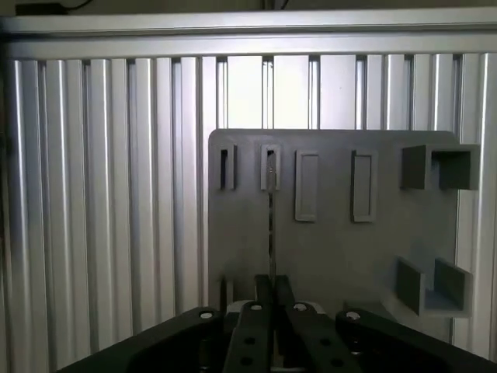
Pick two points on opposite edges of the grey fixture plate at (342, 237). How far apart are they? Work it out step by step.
Real size ~ 20.8 cm
Opposite edges: (208, 232), (455, 235)
Size in the image = sqrt((455 - 208)**2 + (235 - 232)**2) = 247 px
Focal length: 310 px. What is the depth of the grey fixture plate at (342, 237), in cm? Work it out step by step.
Depth = focal length * real size / size in the image = 310 * 20.8 / 247 = 26.1 cm
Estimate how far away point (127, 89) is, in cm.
26.8
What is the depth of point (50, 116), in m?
0.269
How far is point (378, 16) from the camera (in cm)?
25.4
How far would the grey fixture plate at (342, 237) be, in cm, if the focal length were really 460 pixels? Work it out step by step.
Depth = focal length * real size / size in the image = 460 * 20.8 / 247 = 38.7 cm
